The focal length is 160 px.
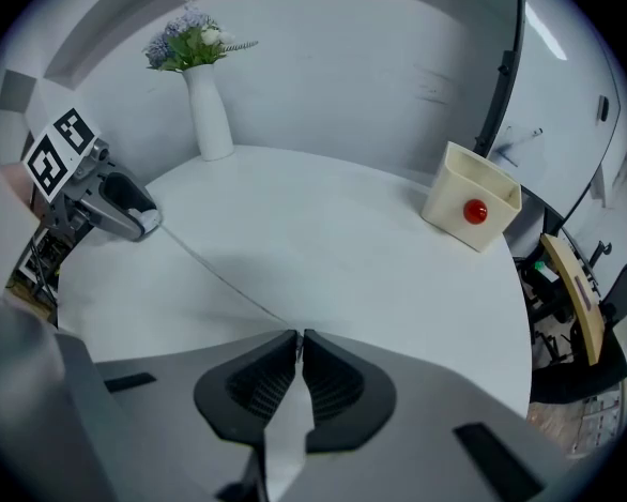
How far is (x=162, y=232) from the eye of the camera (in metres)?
0.185

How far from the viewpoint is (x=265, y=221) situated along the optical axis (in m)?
0.214

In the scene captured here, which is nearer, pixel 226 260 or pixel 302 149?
pixel 226 260

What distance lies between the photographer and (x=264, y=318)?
0.132m

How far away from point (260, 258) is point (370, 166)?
0.665 metres

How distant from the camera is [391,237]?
0.214m

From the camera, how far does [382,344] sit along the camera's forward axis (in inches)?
4.89

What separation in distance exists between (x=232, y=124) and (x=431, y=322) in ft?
2.544

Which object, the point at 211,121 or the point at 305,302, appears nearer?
the point at 305,302

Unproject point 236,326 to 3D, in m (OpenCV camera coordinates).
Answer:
(-0.066, 0.066, 0.124)

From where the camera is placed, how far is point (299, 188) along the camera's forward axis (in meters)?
0.276

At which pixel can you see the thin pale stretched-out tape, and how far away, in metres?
(218,275), 0.154 metres

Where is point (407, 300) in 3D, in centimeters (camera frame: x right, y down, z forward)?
(9.8, 5.1, 15.4)

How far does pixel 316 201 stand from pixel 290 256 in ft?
0.382

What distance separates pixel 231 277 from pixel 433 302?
0.723 feet

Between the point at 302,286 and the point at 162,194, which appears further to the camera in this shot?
the point at 162,194

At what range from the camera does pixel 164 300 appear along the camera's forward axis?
126 mm

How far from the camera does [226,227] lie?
201 millimetres
